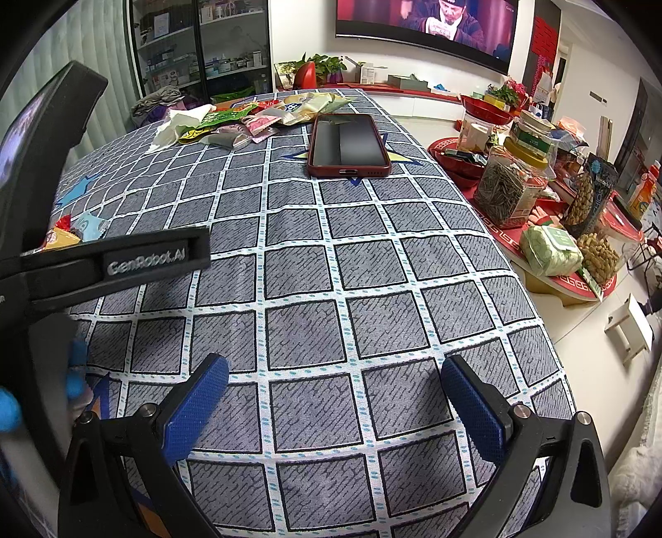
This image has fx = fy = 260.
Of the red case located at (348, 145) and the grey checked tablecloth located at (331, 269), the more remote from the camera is the red case.
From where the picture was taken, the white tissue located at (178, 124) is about 0.26 meters away.
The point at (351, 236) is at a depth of 0.16 meters.
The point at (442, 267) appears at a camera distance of 0.14 meters.
